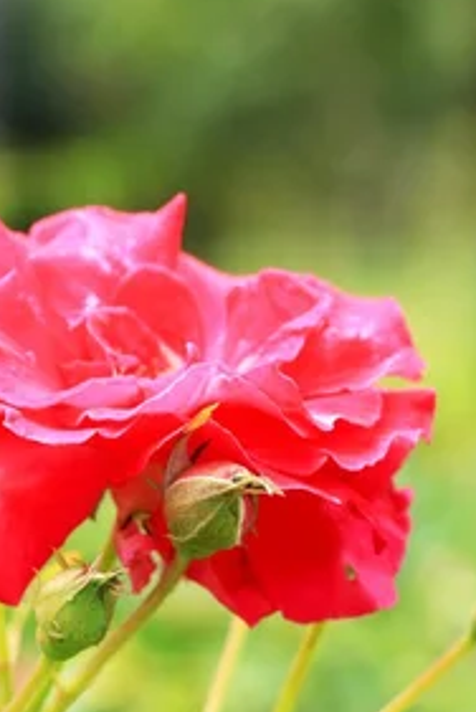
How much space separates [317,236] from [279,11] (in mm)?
2388

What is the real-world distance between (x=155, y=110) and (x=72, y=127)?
950 mm

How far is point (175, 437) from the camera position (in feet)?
0.93

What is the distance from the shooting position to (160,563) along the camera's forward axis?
32 centimetres

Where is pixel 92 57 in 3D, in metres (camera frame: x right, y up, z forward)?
(-0.71, 1.47, 8.30)

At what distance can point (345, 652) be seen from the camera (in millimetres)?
1045

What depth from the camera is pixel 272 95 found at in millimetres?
7271

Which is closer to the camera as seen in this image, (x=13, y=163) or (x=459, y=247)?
(x=13, y=163)

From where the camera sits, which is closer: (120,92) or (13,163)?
(13,163)

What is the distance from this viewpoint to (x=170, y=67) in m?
7.49

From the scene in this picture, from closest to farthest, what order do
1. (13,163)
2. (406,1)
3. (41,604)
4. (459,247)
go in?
(41,604), (406,1), (13,163), (459,247)

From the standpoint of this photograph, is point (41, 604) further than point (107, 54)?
No

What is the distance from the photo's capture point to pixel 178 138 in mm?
7604

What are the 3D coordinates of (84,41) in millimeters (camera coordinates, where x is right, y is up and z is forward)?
(-752, 1541, 8303)

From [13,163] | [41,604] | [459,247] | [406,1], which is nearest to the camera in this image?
[41,604]

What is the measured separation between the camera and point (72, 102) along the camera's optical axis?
8545mm

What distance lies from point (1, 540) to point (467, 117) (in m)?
6.15

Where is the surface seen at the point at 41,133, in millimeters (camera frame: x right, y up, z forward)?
(-988, 1123, 8502)

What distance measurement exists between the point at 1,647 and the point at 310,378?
0.26 ft

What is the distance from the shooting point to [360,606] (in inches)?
11.9

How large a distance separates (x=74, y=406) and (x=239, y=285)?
0.20 feet

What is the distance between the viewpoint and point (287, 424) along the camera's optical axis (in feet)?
0.95

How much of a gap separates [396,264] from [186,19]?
2263 millimetres
